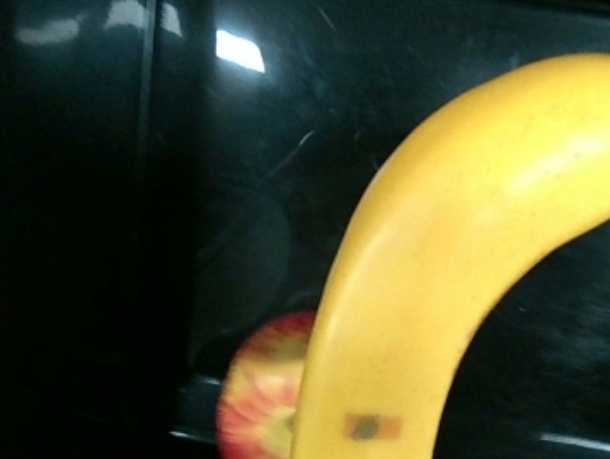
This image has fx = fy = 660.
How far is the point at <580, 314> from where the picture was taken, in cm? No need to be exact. 27cm.
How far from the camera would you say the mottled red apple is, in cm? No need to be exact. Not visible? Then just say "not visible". 24cm.
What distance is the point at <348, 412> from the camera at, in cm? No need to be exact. 13cm.
